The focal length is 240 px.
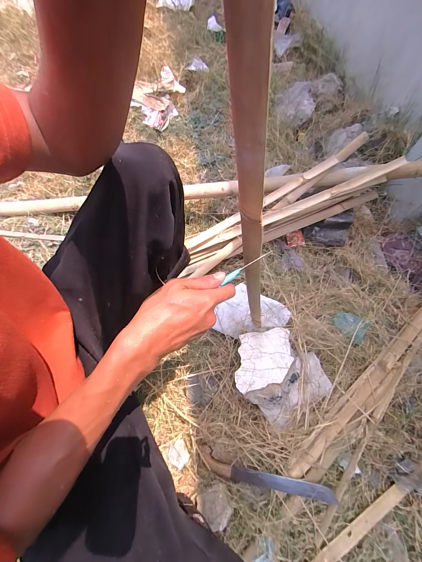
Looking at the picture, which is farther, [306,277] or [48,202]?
[48,202]

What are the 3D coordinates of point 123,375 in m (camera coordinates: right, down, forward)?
(-0.085, 0.092, 0.236)

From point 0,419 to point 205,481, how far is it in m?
0.568

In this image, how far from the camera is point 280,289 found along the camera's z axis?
29.43 inches

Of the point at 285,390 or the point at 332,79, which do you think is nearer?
the point at 285,390

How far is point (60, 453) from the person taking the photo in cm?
21.8

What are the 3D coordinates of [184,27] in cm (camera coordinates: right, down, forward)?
(-15.3, -147.7, 141.2)

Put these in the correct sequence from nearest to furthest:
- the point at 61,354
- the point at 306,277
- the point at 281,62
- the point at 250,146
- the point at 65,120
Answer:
1. the point at 250,146
2. the point at 65,120
3. the point at 61,354
4. the point at 306,277
5. the point at 281,62

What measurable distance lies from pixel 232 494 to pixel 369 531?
0.313m

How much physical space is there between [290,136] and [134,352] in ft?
3.098

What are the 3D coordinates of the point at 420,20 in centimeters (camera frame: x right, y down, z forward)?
(65.4, -81.2, 75.6)

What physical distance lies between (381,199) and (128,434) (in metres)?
1.045

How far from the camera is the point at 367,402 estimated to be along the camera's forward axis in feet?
2.052

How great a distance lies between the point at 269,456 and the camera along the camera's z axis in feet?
1.936

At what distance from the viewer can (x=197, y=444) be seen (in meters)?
0.628

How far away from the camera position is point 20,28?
1.522m

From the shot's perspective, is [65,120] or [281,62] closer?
[65,120]

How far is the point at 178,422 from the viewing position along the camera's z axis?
0.629 m

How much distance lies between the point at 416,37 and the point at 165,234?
1.115 meters

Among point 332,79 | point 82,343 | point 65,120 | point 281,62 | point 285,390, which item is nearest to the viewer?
point 65,120

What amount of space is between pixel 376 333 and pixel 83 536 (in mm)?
757

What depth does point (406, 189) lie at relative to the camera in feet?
2.474

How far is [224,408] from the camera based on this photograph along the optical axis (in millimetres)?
644
